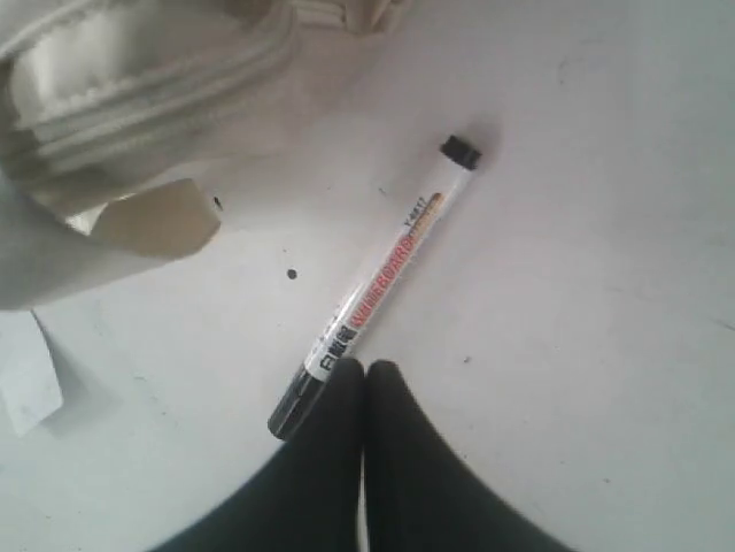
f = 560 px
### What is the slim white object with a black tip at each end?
A whiteboard marker

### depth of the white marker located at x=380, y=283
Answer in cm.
20.5

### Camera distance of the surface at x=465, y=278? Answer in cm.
19.9

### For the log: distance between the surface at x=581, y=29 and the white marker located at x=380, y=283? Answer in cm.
10.1

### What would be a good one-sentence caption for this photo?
A whiteboard marker lies on a pale, marked surface near some light-coloured fabric, with dark gripper fingers below.

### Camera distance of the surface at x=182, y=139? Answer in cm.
11.9

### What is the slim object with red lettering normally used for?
Writing on whiteboards

